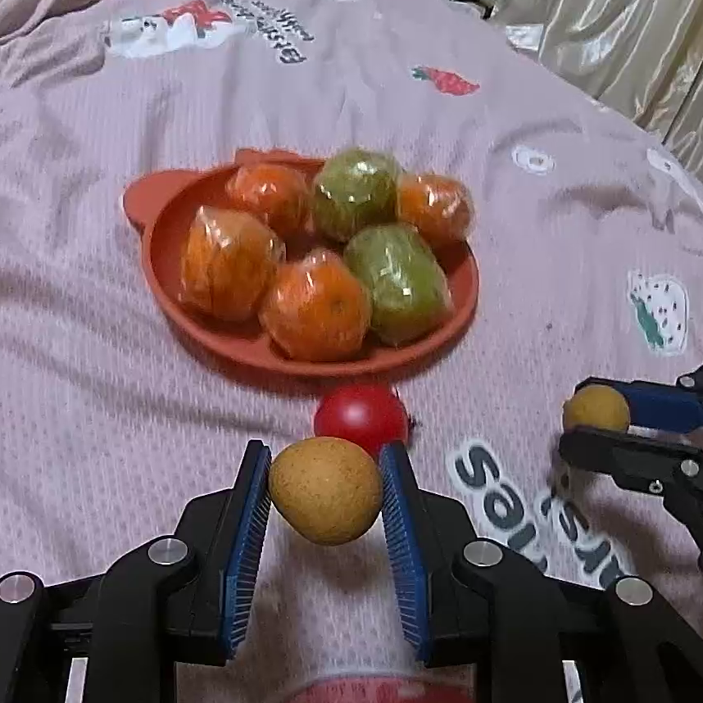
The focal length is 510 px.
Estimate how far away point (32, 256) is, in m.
0.189
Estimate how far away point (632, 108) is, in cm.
120.4
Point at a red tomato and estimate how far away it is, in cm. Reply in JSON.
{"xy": [365, 414], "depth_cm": 16.8}
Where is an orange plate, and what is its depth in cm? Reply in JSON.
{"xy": [161, 204], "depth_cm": 21.5}
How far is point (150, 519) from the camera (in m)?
0.146
